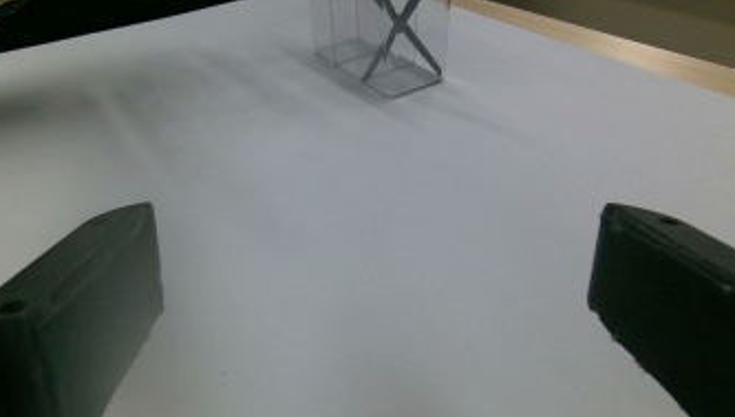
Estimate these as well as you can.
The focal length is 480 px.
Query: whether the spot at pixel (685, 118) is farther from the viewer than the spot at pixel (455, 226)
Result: Yes.
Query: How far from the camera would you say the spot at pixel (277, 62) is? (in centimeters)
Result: 44.5cm.
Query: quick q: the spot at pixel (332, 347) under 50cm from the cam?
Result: Yes.
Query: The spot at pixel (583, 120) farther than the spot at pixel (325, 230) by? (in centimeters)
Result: 8.2cm.
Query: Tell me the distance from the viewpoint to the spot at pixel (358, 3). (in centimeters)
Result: 35.9cm.
